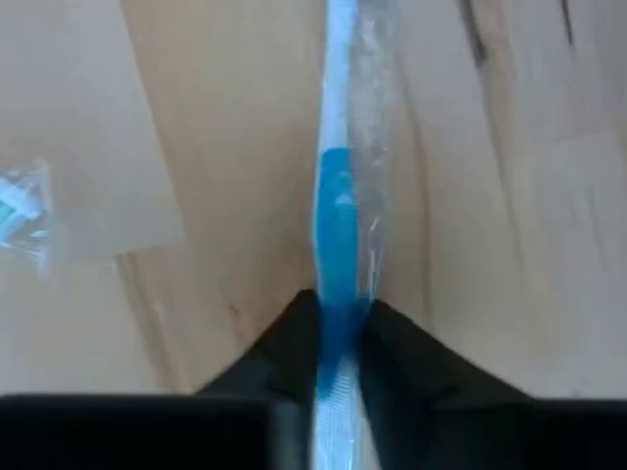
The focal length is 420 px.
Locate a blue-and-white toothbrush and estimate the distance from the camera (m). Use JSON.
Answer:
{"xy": [335, 157], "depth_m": 0.100}

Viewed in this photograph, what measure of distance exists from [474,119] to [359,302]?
0.050 meters

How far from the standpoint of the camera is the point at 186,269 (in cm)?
10.7

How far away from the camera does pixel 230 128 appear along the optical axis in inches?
3.98

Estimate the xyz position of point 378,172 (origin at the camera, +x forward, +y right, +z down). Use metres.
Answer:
(0.102, 0.015, -0.015)

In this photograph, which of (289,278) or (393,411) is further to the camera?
(289,278)

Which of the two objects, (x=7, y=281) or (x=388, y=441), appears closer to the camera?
(x=388, y=441)

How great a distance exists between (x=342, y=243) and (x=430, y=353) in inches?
1.41

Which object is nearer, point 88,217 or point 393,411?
point 393,411

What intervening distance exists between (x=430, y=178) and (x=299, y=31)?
4.5 cm

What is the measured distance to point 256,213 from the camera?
0.104 meters

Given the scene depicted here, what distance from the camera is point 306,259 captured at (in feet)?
0.346

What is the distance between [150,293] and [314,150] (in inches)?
2.18

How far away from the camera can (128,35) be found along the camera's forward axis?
0.323ft

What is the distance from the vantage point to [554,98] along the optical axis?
0.321 feet

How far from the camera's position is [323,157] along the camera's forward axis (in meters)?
0.100

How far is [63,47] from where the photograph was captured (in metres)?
0.099

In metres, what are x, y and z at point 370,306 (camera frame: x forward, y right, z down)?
(0.097, 0.013, 0.016)
